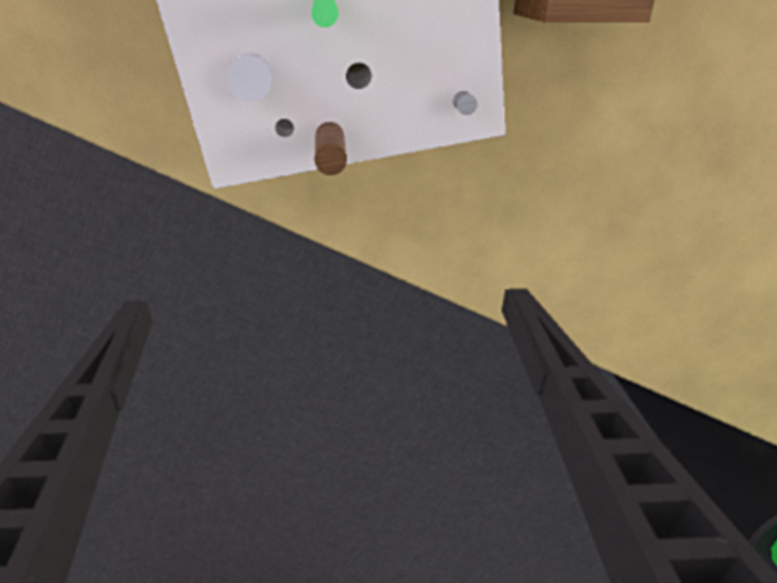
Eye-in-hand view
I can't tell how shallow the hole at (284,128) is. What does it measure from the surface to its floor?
Roughly 1.4 cm.
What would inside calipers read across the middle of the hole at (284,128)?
Roughly 0.9 cm.
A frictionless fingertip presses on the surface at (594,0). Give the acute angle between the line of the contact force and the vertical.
Roughly 0 deg.
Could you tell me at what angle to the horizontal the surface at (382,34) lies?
Roughly 0 deg.
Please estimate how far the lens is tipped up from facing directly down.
Roughly 31 deg.
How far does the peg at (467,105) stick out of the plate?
Roughly 1.0 cm.
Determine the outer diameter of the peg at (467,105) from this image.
Roughly 0.9 cm.
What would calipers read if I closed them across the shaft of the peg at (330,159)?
Roughly 1.3 cm.
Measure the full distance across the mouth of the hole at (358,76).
Roughly 1.2 cm.
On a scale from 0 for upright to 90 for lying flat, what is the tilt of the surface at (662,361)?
Roughly 90 deg.
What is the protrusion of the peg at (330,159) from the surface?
Roughly 3.6 cm.
